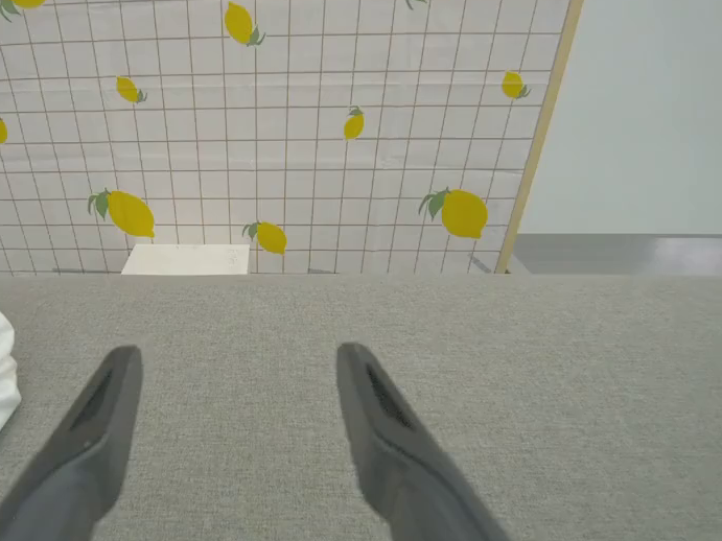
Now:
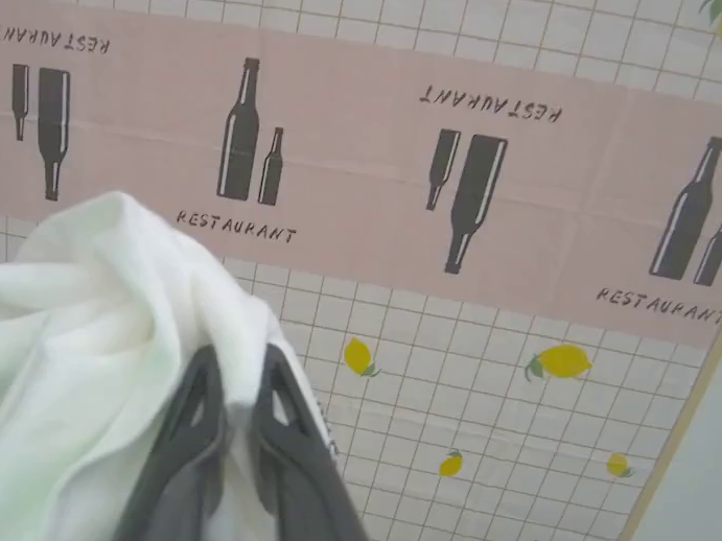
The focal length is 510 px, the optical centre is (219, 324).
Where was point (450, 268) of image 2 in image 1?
out of view
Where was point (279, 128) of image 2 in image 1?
out of view
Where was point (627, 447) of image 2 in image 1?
[519, 62]
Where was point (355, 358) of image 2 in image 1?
[237, 27]
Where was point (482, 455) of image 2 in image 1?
[381, 107]
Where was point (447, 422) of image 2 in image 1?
[341, 77]
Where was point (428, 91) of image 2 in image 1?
out of view
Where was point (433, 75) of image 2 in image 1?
out of view
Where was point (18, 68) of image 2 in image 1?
out of view
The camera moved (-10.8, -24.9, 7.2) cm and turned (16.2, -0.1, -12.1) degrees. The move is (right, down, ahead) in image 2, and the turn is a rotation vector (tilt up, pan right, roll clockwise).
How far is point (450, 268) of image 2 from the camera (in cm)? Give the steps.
In image 1: out of view, so can't triangulate
Depth ≈ 69.9 cm
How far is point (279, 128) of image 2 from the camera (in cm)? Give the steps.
In image 1: out of view, so can't triangulate
Depth ≈ 67.6 cm
